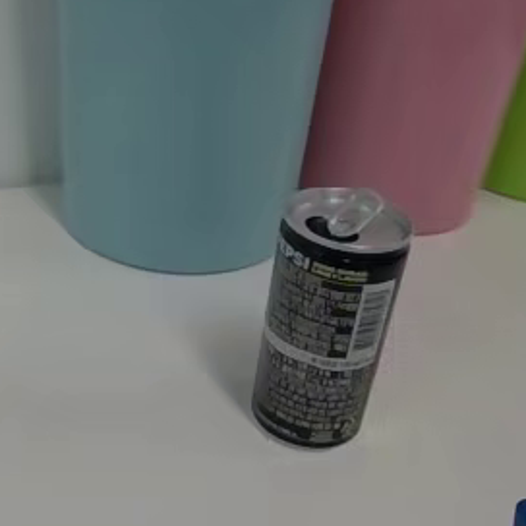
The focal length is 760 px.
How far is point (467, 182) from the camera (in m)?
0.526
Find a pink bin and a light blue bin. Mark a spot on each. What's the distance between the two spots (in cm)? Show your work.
Pink bin: pixel (436, 4), depth: about 44.2 cm
Light blue bin: pixel (194, 12), depth: about 36.9 cm
Gap in the image plane: about 14.1 cm
Depth gap = 44.2 - 36.9 = 7.3 cm
Straight-line distance = sqrt(gap in the image plane^2 + depth gap^2) = sqrt(14.1^2 + 7.3^2) = 15.9 cm
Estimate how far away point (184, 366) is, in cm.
37.9
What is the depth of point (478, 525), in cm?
30.7
